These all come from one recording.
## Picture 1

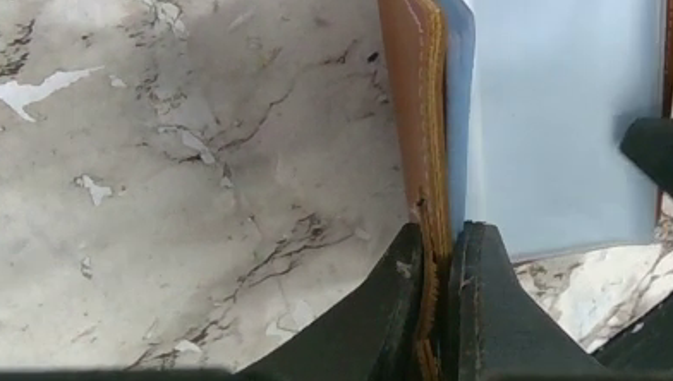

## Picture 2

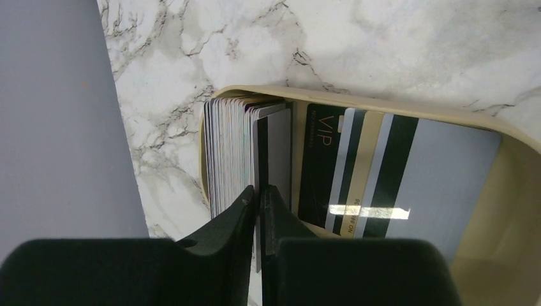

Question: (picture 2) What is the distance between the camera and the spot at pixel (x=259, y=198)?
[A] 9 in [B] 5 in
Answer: B

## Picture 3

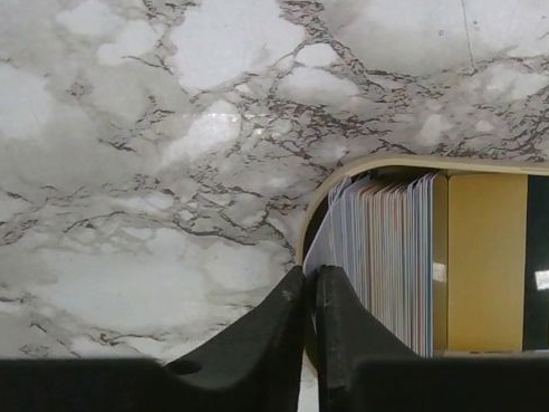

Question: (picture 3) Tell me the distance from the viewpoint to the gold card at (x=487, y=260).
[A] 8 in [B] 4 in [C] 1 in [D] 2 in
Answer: A

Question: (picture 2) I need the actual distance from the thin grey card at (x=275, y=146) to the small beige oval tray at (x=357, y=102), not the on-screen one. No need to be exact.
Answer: 2 in.

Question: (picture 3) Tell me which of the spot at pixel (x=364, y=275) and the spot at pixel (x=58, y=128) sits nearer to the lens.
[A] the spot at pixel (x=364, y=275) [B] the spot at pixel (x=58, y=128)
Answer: A

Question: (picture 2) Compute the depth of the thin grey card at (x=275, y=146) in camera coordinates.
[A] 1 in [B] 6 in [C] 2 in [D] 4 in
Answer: B

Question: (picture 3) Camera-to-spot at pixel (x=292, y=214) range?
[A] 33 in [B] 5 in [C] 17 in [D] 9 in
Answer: D

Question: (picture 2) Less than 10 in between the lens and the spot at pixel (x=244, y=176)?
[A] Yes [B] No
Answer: A

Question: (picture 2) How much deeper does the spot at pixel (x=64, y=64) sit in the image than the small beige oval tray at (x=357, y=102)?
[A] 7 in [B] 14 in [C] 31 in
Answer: A

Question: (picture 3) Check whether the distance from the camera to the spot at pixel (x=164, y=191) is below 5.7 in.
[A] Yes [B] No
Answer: B

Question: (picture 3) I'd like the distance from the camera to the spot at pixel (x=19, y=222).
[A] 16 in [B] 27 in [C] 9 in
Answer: C

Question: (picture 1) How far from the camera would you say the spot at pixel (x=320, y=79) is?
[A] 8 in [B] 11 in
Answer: A

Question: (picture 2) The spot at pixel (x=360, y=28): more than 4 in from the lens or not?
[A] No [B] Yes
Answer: B

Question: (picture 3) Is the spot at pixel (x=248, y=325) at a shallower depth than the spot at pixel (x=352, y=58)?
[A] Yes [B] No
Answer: A

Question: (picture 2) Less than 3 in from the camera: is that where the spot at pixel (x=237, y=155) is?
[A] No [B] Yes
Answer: A

